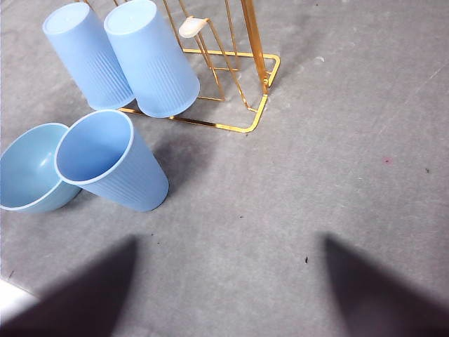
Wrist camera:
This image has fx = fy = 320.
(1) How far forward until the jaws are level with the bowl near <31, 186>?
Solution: Approx. 11.2in
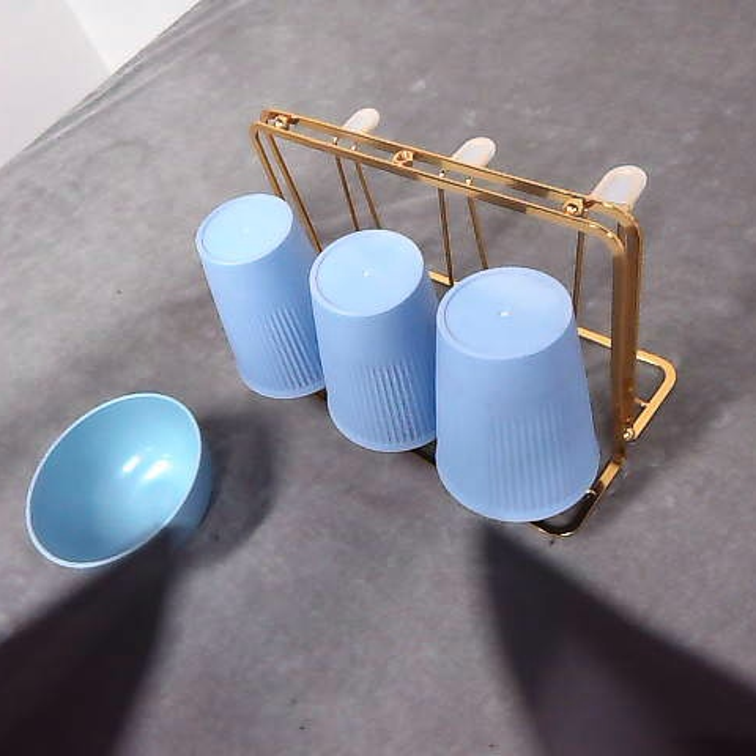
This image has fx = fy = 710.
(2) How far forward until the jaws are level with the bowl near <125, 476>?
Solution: Approx. 13.2in
